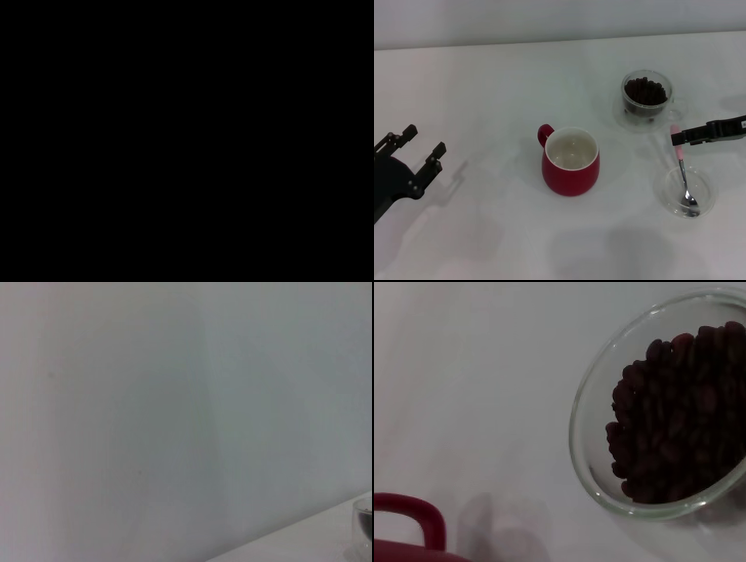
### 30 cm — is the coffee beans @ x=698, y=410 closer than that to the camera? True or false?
True.

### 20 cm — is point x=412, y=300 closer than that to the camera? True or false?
False.

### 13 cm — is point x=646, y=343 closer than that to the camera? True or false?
False.

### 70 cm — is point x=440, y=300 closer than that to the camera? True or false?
True.

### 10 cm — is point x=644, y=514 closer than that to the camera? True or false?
False.

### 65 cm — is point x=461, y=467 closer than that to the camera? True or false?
True.

